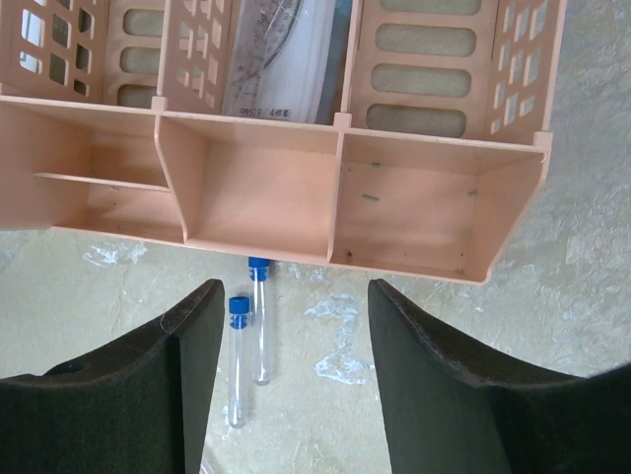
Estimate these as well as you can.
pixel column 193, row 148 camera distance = 22 centimetres
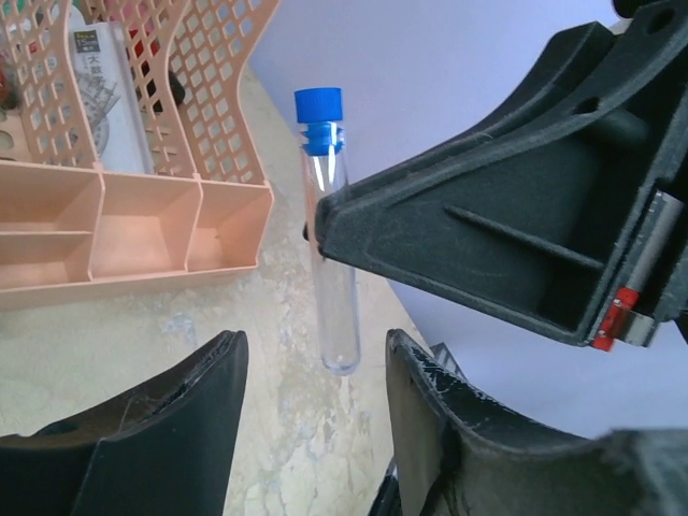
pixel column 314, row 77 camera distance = 64 centimetres
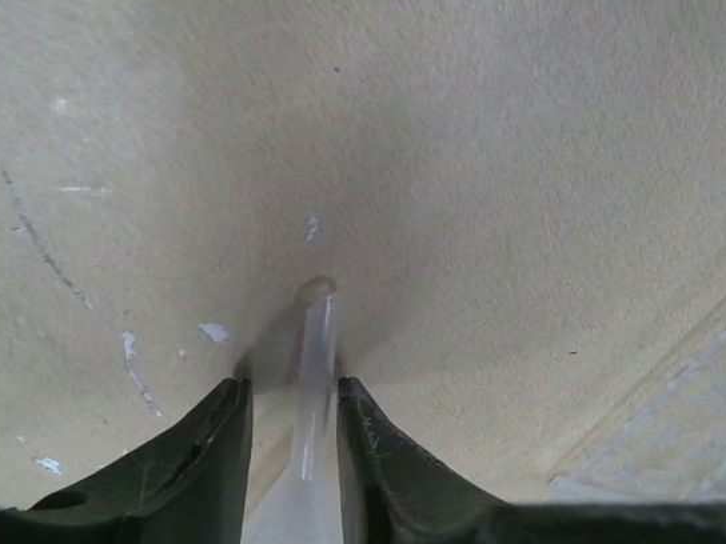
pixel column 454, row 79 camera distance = 11 centimetres
